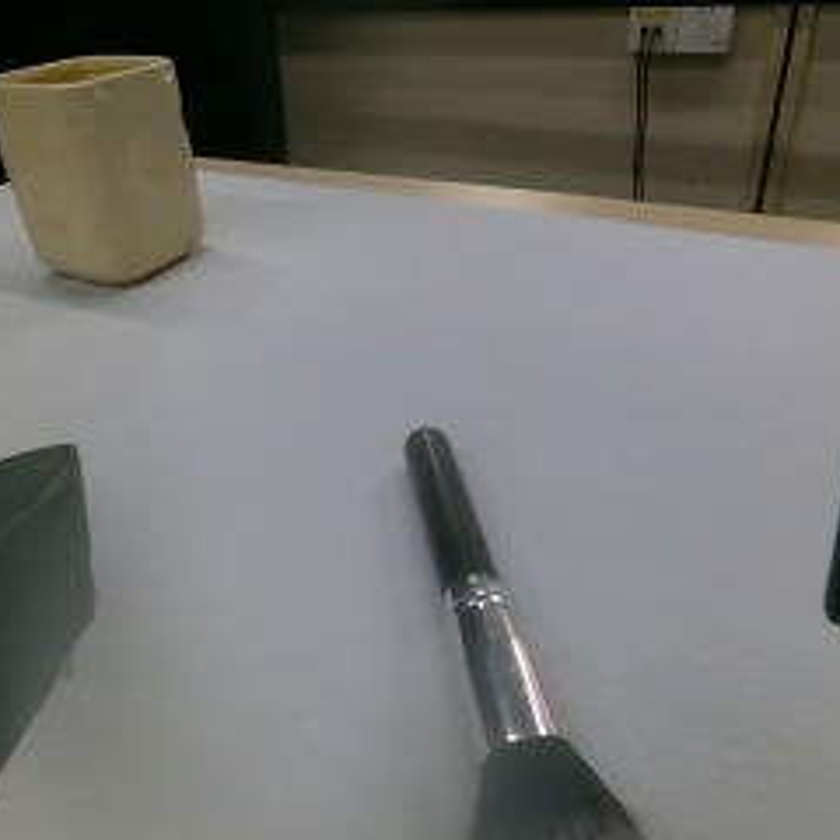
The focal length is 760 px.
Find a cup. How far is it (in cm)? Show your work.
Pixel: (82, 113)
Endpoints: (14, 188), (192, 151)
Size in pixels = sqrt((192 - 14)**2 + (188 - 151)**2) = 182 px
True size ~ 9.8 cm
Distance = focal length * true size / size in pixels = 760 * 9.8 / 182 = 40.9 cm
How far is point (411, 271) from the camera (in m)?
0.416
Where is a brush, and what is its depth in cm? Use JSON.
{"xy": [544, 799], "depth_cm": 14.2}
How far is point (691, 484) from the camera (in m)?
0.249
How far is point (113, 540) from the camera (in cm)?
24.9
